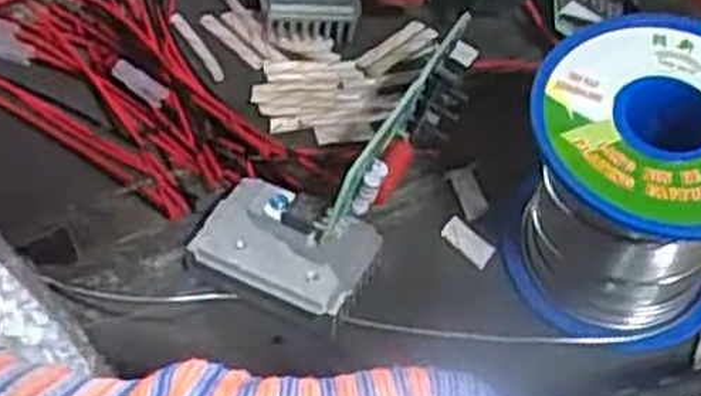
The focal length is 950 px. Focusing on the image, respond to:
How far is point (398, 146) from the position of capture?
26.5 centimetres

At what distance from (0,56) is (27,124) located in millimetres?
31

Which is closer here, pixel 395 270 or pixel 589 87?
pixel 589 87

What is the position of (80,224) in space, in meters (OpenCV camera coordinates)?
(-0.079, 0.008, 0.282)

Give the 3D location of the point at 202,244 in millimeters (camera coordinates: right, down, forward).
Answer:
(-40, 13, 256)

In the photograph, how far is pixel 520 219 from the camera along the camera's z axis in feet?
0.911

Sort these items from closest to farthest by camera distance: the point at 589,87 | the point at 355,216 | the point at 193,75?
the point at 589,87
the point at 355,216
the point at 193,75

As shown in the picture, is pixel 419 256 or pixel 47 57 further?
pixel 47 57

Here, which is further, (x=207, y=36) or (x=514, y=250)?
(x=207, y=36)

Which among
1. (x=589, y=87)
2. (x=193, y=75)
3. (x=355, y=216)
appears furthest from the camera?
(x=193, y=75)

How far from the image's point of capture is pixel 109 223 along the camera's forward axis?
0.280 meters

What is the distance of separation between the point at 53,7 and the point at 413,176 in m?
0.139

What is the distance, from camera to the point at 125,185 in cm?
29.0

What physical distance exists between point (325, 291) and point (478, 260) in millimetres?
52

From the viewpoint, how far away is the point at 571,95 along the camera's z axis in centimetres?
23.1

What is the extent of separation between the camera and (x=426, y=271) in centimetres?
27.8

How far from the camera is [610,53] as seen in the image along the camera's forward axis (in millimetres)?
240

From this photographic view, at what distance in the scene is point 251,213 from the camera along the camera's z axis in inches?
10.33

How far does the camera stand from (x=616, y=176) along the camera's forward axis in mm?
218

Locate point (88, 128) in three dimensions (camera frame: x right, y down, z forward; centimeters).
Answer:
(-8.3, -2.2, 30.3)

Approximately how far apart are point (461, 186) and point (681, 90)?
75 mm

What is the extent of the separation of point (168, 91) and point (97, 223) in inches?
1.94

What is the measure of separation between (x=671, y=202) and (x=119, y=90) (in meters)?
0.177
